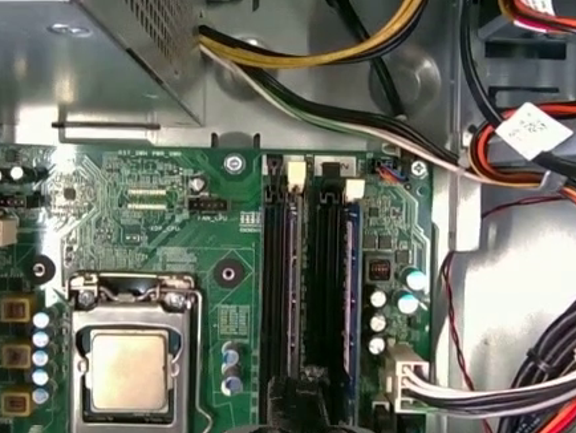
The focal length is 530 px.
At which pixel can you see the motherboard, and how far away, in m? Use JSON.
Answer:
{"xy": [173, 213], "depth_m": 0.207}

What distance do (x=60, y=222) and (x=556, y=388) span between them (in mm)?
182

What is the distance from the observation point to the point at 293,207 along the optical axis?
7.95 inches

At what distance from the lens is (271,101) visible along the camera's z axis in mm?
198

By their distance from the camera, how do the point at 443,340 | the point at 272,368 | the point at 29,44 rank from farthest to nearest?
1. the point at 443,340
2. the point at 272,368
3. the point at 29,44

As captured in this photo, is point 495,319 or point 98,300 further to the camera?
point 495,319

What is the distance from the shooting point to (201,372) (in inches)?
8.22

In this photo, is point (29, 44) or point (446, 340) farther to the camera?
point (446, 340)

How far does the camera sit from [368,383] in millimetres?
207

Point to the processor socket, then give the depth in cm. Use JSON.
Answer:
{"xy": [133, 372], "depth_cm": 20.3}

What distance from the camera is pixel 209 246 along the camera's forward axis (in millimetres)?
208

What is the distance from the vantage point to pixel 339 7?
21.5cm

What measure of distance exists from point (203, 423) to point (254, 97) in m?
0.132

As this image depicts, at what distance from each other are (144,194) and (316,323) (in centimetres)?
8.3

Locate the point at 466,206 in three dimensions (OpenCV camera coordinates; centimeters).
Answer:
(7.3, -0.4, 21.8)

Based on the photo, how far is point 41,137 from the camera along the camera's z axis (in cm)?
20.6

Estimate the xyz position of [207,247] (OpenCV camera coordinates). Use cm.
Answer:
(-3.2, 1.2, 20.8)

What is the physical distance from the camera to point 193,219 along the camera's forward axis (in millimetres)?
208

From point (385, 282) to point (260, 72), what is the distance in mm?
93
